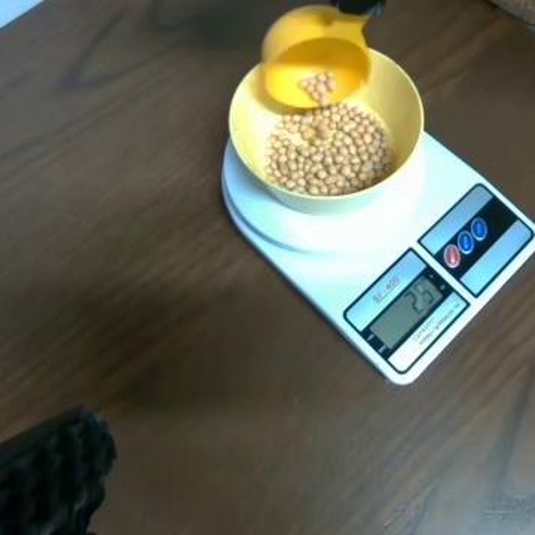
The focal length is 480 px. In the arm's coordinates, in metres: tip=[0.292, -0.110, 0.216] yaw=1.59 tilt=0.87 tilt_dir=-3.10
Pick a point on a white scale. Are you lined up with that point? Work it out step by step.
White scale: pixel (400, 266)
Where the gripper would land if it went straight down: (345, 466)
Error right in the image ≈ 0.036 m
Error up in the image ≈ 0.123 m
Image right, in the arm's axes = (cos(yaw), sin(yaw)) = (cos(1.59), sin(1.59)) = (-0.019, 1.000)
Image up, in the arm's axes = (-sin(yaw), cos(yaw)) = (-1.000, -0.019)
Move = error right × image right + error up × image up = 0.036 × (-0.019, 1.000) + 0.123 × (-1.000, -0.019) = (-0.124, 0.034) m
Goal = tip + move = (0.292, -0.110) + (-0.124, 0.034) = (0.168, -0.076) m
Distance to move = √((-0.124)² + 0.034²) = 0.129 m
Lined up (within 0.02 m)? 0.129 ≥ 0.02, so no
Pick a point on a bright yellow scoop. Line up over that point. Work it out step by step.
Bright yellow scoop: pixel (314, 42)
Where the gripper would land if it went straight down: (345, 466)
Error right in the image ≈ -0.017 m
Error up in the image ≈ 0.217 m
Image right, in the arm's axes = (cos(yaw), sin(yaw)) = (cos(1.59), sin(1.59)) = (-0.019, 1.000)
Image up, in the arm's axes = (-sin(yaw), cos(yaw)) = (-1.000, -0.019)
Move = error right × image right + error up × image up = -0.017 × (-0.019, 1.000) + 0.217 × (-1.000, -0.019) = (-0.217, -0.021) m
Goal = tip + move = (0.292, -0.110) + (-0.217, -0.021) = (0.075, -0.131) m
Distance to move = √((-0.217)² + (-0.021)²) = 0.218 m
Lined up before the move (within 0.02 m)? 0.218 ≥ 0.02, so no
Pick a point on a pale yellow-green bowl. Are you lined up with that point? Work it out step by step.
Pale yellow-green bowl: pixel (390, 97)
Where the gripper would land if it went straight down: (345, 466)
Error right in the image ≈ 0.030 m
Error up in the image ≈ 0.223 m
Image right, in the arm's axes = (cos(yaw), sin(yaw)) = (cos(1.59), sin(1.59)) = (-0.019, 1.000)
Image up, in the arm's axes = (-sin(yaw), cos(yaw)) = (-1.000, -0.019)
Move = error right × image right + error up × image up = 0.030 × (-0.019, 1.000) + 0.223 × (-1.000, -0.019) = (-0.224, 0.026) m
Goal = tip + move = (0.292, -0.110) + (-0.224, 0.026) = (0.068, -0.084) m
Distance to move = √((-0.224)² + 0.026²) = 0.226 m
Lined up (within 0.02 m)? 0.226 ≥ 0.02, so no
